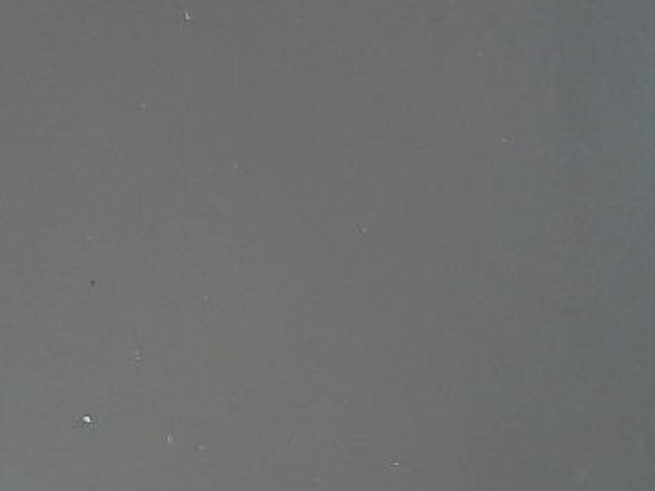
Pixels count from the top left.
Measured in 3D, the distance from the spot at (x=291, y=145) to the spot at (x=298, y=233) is 1.5 inches.
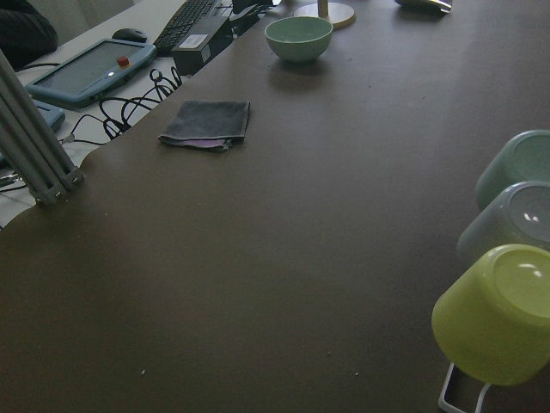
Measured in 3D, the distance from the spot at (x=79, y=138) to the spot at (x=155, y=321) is 21.5 inches.
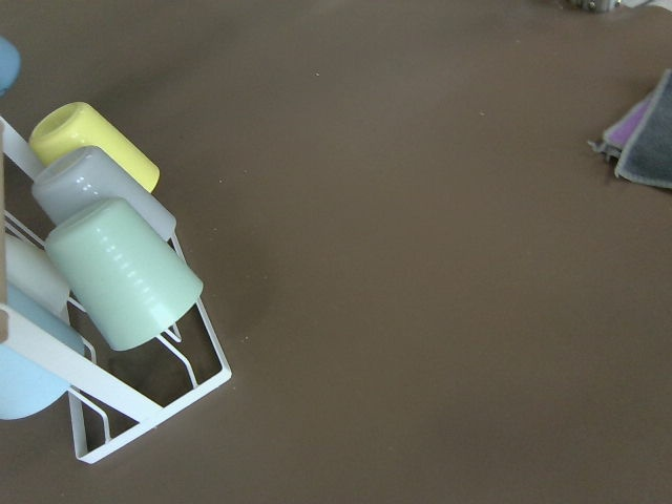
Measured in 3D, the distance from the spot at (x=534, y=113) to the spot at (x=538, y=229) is 5.7 inches.
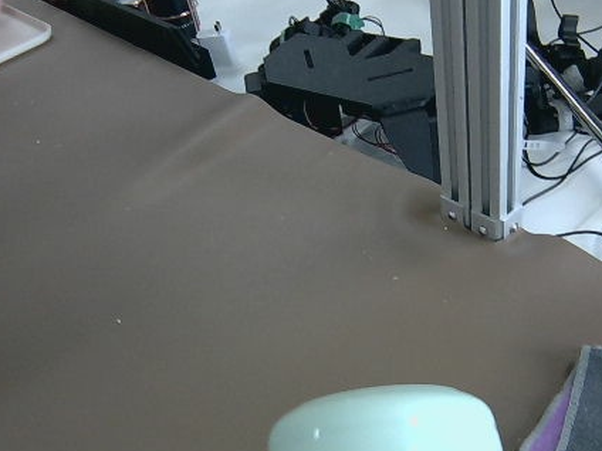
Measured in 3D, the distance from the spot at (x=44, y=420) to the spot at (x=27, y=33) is 32.0 inches.
